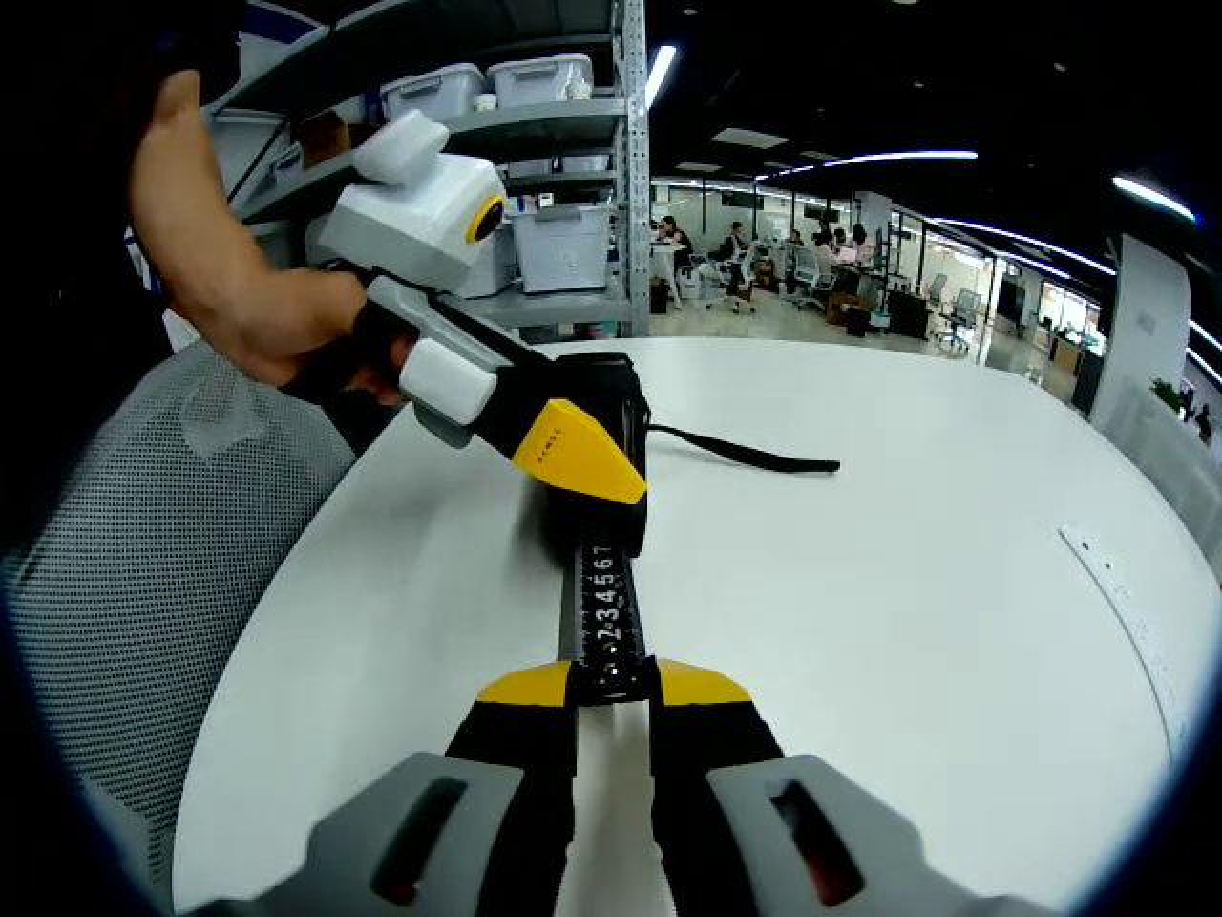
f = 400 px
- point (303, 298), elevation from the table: 14 cm
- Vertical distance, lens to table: 15 cm
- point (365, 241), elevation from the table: 16 cm
